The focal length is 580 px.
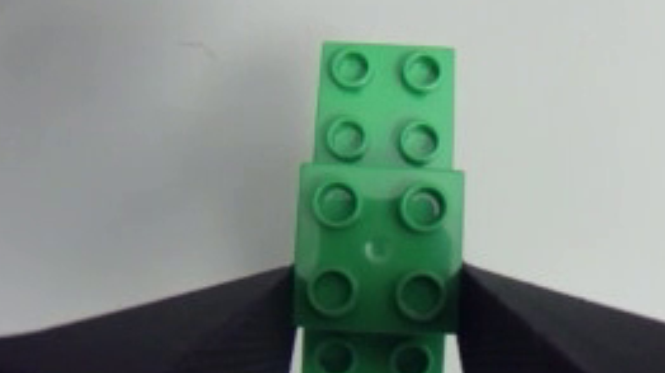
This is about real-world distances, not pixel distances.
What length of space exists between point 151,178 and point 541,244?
0.167 meters

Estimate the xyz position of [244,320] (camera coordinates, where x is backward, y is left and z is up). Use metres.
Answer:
(-0.076, 0.012, -0.018)

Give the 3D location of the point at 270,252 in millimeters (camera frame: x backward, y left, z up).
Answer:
(-231, 25, -27)

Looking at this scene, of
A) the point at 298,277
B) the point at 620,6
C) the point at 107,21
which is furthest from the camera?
the point at 107,21

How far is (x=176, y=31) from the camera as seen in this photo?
0.269 metres

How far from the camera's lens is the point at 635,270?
20.8cm

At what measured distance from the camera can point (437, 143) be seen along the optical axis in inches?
4.86

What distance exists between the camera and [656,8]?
24.0 centimetres

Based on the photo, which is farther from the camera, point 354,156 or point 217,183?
point 217,183

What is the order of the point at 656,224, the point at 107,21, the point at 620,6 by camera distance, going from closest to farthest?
the point at 656,224
the point at 620,6
the point at 107,21

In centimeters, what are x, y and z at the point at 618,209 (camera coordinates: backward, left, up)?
(-21.6, -11.6, -1.1)

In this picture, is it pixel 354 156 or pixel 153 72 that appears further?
pixel 153 72

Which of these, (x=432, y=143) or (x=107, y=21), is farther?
(x=107, y=21)

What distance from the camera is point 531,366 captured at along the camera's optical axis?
0.066 m

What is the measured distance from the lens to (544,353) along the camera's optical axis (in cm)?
6.2

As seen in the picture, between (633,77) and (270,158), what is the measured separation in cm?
16.5

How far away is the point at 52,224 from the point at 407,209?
202mm

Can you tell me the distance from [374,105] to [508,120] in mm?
124

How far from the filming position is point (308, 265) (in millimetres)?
109

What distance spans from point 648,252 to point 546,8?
0.397ft

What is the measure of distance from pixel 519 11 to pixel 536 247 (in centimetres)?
11.0

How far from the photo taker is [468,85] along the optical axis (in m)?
0.241

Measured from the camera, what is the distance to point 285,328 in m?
0.103
